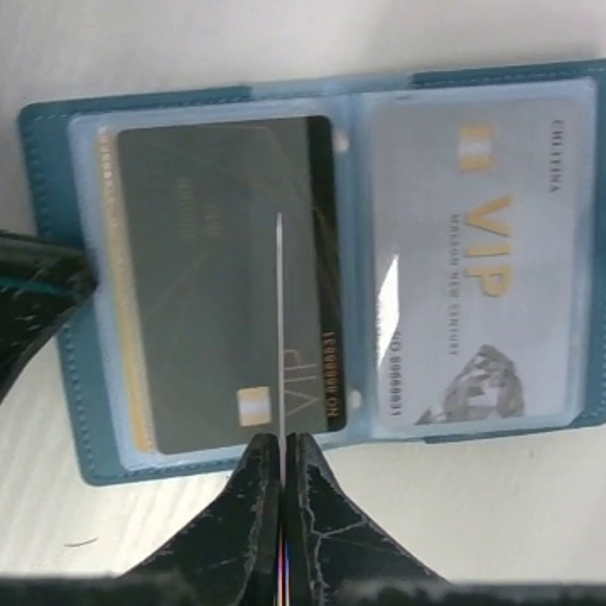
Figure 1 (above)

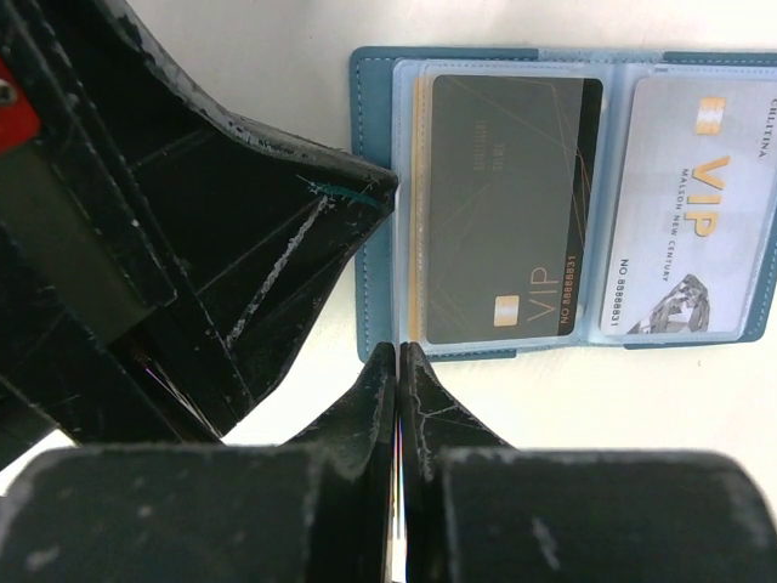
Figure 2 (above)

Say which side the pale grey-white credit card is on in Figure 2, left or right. right
